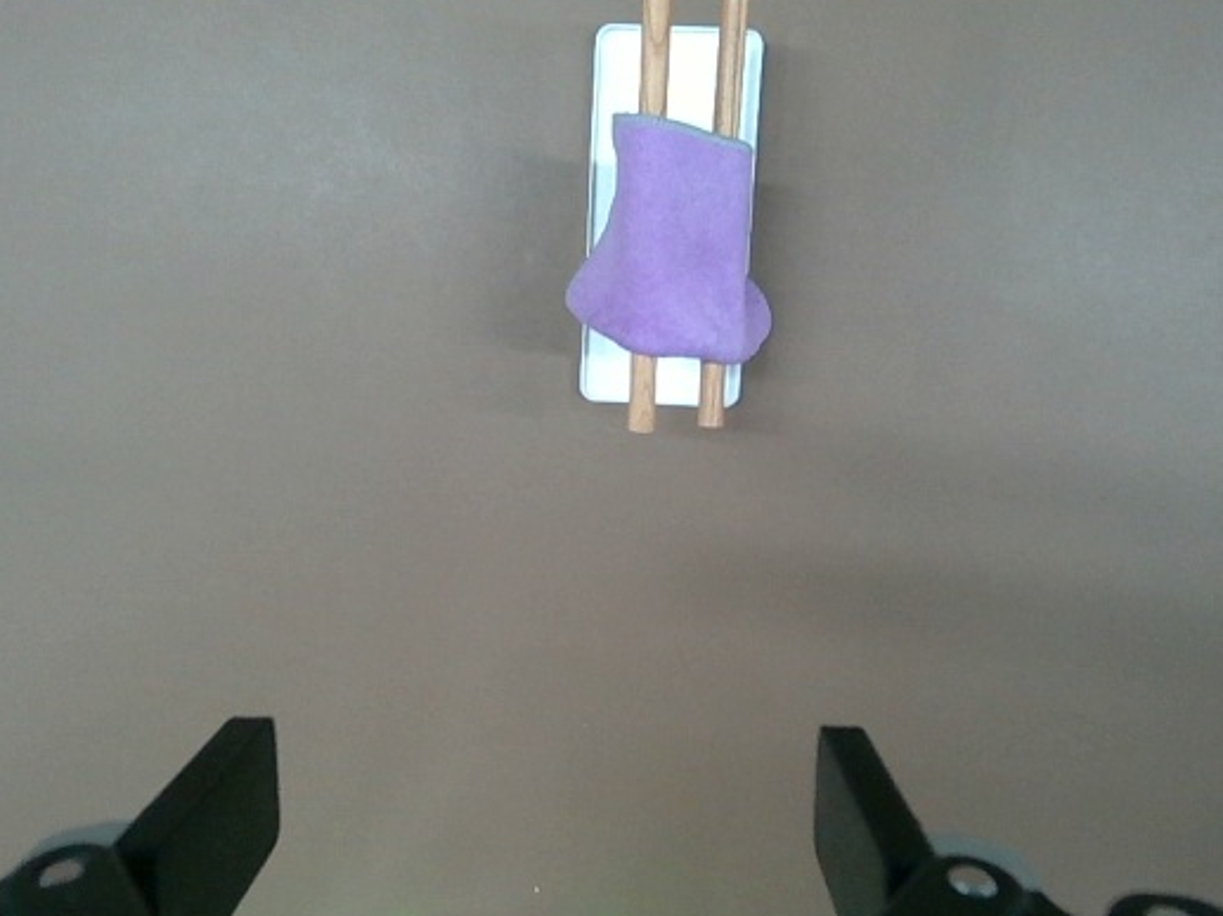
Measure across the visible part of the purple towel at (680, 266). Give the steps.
Actual size ≈ 11.8 cm
Opposite edges: (656, 355), (716, 136)
Size in pixels = √((716 − 656)² + (355 − 136)²) = 227 px
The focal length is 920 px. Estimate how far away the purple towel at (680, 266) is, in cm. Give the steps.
Distance from the camera = focal length × actual size ÷ size in pixels = 920 × 11.8 ÷ 227 = 47.8 cm
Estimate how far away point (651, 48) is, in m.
0.465
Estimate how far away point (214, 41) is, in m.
0.595
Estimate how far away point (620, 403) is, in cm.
62.5
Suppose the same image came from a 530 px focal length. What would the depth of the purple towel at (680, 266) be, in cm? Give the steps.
Distance from the camera = focal length × actual size ÷ size in pixels = 530 × 11.8 ÷ 227 = 27.6 cm
